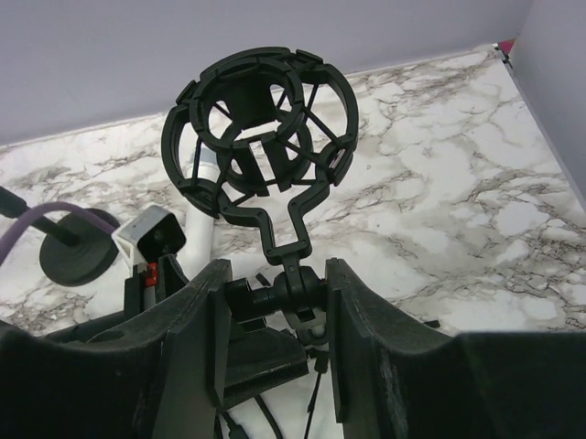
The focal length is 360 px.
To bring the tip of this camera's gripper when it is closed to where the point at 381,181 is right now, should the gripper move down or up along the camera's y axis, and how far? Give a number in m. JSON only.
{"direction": "up", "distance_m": 0.070}

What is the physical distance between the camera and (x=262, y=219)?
14.3cm

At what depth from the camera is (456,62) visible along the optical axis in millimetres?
526

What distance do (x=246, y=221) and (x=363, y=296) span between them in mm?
66

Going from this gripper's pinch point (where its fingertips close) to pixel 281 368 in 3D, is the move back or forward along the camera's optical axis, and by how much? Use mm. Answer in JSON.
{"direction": "forward", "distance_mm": 74}

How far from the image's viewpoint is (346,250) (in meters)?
0.424

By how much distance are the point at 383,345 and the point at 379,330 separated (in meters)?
0.014

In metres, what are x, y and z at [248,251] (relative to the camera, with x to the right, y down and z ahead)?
(-0.058, 0.036, 0.443)

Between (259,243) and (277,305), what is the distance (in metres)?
0.317

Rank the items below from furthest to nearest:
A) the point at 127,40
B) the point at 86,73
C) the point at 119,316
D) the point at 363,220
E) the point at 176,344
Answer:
the point at 86,73
the point at 127,40
the point at 363,220
the point at 119,316
the point at 176,344

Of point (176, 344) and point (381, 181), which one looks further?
point (381, 181)

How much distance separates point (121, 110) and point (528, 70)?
2.045ft

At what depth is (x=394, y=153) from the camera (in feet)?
1.552

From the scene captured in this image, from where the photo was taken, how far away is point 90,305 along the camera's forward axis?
0.445 metres

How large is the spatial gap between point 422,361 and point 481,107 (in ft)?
1.734

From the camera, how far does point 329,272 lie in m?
0.127

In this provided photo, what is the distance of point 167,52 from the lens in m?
0.497

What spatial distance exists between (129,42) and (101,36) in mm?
34

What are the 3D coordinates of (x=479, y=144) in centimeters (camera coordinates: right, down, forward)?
(23.6, -9.8, 45.8)

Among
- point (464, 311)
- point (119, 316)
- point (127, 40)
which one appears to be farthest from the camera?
point (127, 40)

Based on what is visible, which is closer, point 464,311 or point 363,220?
point 464,311

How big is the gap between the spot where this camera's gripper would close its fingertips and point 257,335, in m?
0.106

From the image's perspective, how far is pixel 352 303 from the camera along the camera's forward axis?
9.5 centimetres

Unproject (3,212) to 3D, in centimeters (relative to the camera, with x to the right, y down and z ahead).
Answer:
(-30.6, -0.9, 37.2)

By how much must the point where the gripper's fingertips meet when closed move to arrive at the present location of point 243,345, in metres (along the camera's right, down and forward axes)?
(-0.028, 0.061, 0.083)

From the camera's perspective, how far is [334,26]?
0.489m

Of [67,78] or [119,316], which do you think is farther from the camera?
[67,78]
